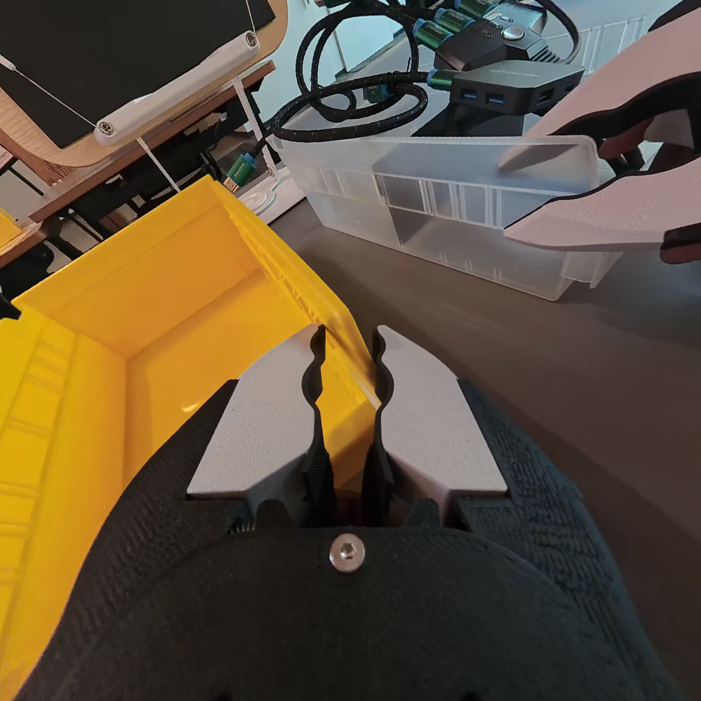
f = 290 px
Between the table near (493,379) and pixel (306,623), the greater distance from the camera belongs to the table near (493,379).
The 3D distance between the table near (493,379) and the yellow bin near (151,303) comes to 33.2 cm.
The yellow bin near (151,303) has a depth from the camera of 31.1 cm.
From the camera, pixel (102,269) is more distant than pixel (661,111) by 16.1 cm.
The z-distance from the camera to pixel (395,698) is 3.6 cm.
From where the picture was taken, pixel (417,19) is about 22.8 cm away.
